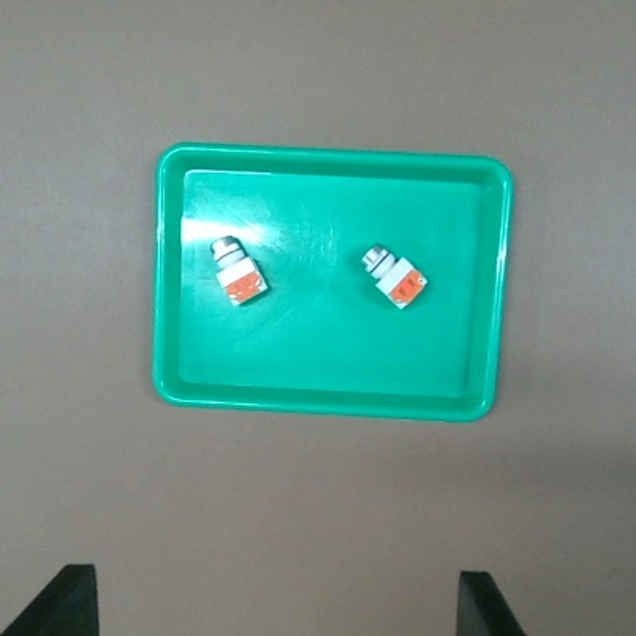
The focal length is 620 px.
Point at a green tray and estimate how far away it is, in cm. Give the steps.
Position in the image: (320, 345)
Edge pixels: (155, 273), (501, 290)
Size in pixels = √((501 - 155)² + (290 - 273)²) = 346 px
Physical size ≈ 33.6 cm
Depth = focal length × physical size / size in pixels = 620 × 33.6 / 346 = 60.2 cm
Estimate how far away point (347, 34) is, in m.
0.580
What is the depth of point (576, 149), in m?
0.592
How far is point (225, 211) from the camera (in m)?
0.605
